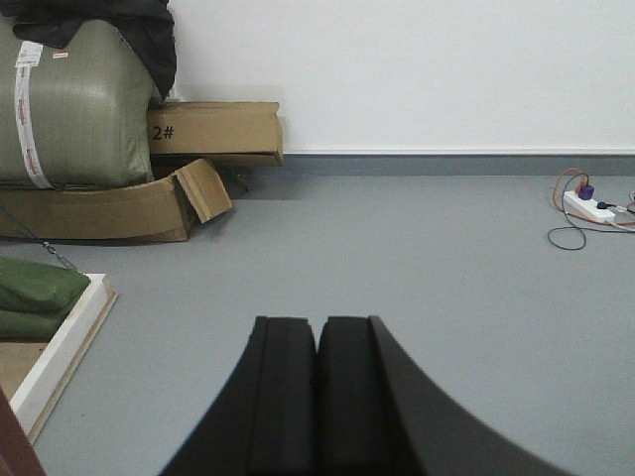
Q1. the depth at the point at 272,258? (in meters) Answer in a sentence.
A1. The point at 272,258 has a depth from the camera of 1.71 m.

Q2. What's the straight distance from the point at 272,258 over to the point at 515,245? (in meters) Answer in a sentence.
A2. Between the point at 272,258 and the point at 515,245, the distance is 0.86 m.

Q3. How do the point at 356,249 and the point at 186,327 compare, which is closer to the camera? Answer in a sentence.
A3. Checking the point at 356,249 against the point at 186,327, the one with less depth is the point at 186,327.

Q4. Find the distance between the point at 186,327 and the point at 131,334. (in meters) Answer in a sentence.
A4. As the crow flies, the point at 186,327 to the point at 131,334 is 0.15 m.

